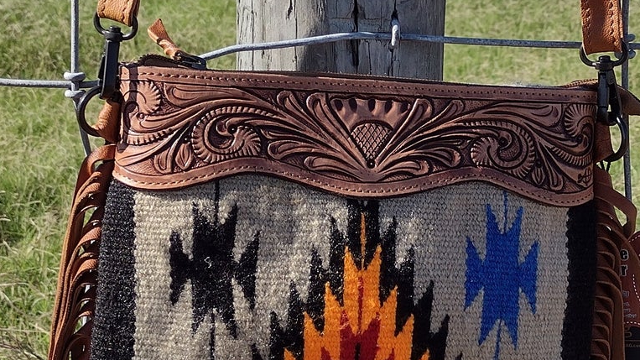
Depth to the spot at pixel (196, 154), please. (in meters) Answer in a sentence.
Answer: It's about 0.806 m away.
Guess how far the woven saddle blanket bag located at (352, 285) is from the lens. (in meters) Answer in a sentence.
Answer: Its depth is about 0.805 m.
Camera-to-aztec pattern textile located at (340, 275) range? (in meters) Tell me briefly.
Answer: 0.805 m from the camera.
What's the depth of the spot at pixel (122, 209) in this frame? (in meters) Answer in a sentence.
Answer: The spot at pixel (122, 209) sits about 0.814 m away.
